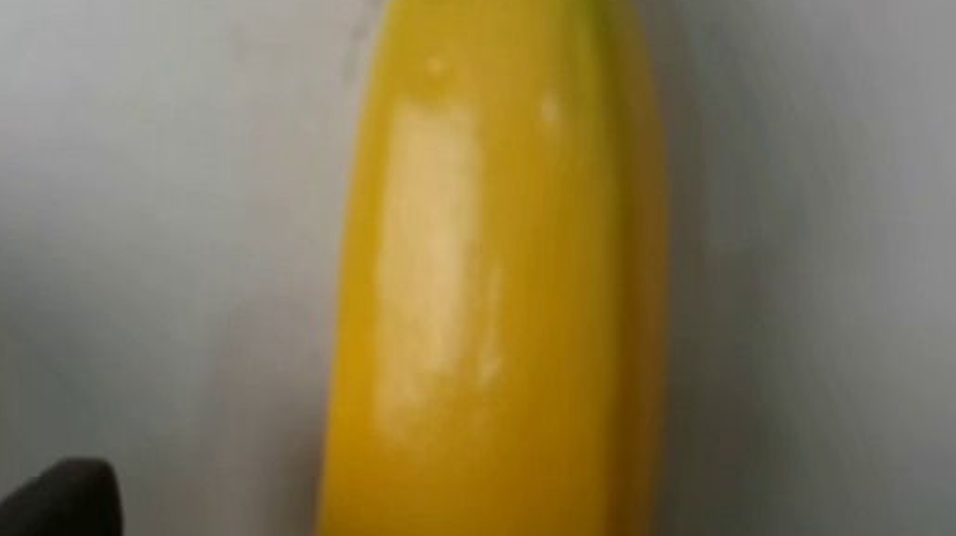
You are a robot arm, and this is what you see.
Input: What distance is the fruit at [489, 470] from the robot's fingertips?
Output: The straight-line distance between the gripper tips and the fruit at [489, 470] is 14 mm.
